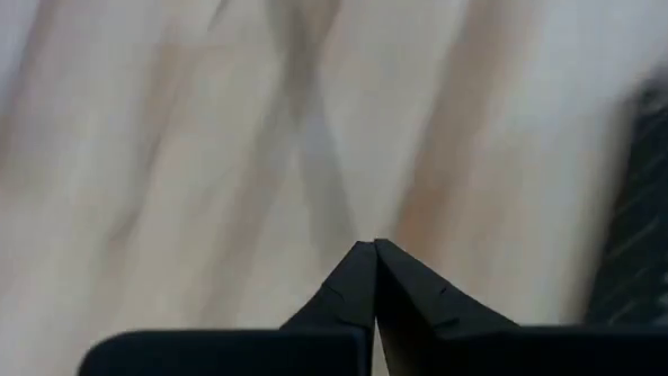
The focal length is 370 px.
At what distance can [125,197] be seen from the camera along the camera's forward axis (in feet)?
0.657

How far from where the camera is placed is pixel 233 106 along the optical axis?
0.667ft

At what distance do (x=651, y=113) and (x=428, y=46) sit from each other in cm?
14.5

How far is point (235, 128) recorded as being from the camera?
8.01 inches

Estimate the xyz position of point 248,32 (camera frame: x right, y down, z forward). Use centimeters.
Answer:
(-4.7, -8.6, 20.3)

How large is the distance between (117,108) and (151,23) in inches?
1.96

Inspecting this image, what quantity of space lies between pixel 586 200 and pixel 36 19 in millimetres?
325

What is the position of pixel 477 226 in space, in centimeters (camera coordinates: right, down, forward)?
(8.4, 2.3, 21.2)

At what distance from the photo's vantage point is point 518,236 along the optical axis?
213 mm

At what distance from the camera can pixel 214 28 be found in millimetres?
202

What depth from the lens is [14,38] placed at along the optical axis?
0.644 feet

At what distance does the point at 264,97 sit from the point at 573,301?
22.0cm

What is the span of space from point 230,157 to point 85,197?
0.263 feet

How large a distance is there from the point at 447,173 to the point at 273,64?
117 mm

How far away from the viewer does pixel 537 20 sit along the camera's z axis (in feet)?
0.699

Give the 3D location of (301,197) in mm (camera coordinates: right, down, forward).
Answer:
(-18, 5, 206)

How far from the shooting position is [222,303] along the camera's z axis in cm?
20.4

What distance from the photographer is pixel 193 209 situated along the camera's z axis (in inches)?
7.97
